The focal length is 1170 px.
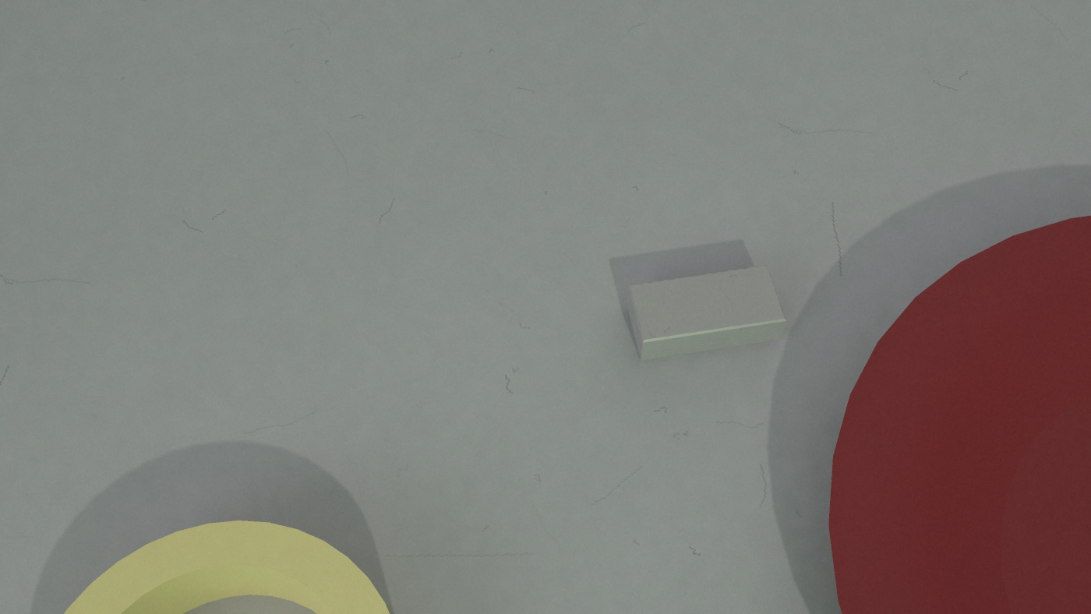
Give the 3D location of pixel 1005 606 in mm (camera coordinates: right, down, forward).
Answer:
(136, 89, 345)

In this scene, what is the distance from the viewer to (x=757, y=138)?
0.46 metres

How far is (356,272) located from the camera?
0.42 m

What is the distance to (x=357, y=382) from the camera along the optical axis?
1.301 ft

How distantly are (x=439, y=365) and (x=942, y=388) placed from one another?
166mm

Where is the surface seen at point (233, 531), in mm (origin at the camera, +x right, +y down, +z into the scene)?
(-91, 66, 341)

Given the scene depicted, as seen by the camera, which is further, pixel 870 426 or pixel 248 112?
pixel 248 112

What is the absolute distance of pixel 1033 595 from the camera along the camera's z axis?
34.7cm

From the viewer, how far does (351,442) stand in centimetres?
38.4

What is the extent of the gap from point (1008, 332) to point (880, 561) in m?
0.10

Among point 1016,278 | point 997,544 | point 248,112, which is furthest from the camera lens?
point 248,112

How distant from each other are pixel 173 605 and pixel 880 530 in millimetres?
210

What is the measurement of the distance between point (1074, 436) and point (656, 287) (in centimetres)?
14.3

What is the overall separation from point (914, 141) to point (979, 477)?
0.485 feet

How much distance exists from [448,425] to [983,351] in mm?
178

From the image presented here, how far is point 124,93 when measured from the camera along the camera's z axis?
47.5 cm

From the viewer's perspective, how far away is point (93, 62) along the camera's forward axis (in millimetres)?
485

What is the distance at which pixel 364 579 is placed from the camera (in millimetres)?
332

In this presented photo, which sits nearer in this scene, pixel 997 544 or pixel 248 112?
pixel 997 544

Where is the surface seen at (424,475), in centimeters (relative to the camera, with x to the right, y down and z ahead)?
(-3.9, 5.4, 37.6)

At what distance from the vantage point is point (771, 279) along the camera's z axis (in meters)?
0.40

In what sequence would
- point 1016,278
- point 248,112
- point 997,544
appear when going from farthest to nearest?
point 248,112 → point 1016,278 → point 997,544

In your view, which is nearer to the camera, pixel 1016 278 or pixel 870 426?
pixel 870 426
